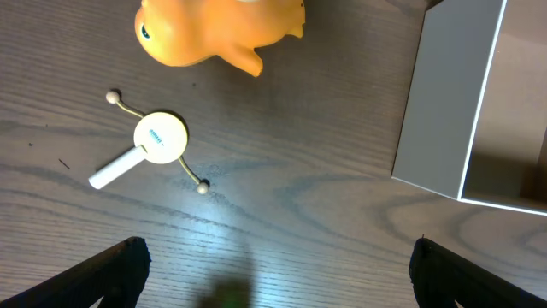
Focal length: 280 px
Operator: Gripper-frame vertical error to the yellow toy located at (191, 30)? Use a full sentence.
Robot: For the arm to point straight at the yellow toy located at (191, 30), its up/down shift in the tool frame is 6.4 centimeters up.
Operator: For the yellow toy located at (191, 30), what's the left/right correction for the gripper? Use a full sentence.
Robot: The left/right gap between the gripper fingers and the yellow toy located at (191, 30) measures 6.5 centimeters left.
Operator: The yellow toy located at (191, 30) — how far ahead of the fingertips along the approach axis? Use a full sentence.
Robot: The along-axis distance from the fingertips to the yellow toy located at (191, 30) works out to 16.4 centimeters.
